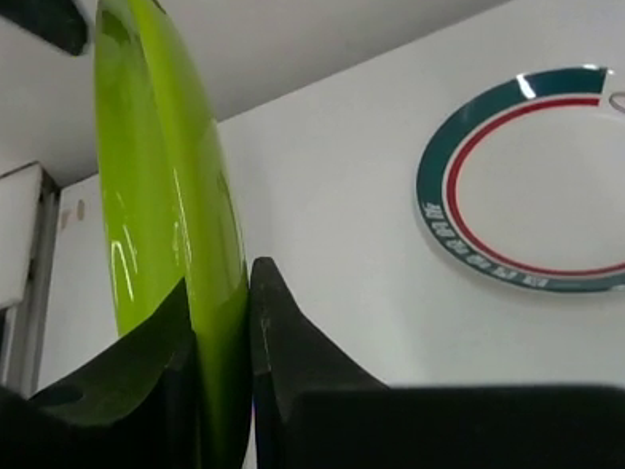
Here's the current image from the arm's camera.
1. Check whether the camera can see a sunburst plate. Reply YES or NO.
NO.
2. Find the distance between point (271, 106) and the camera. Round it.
0.61 m.
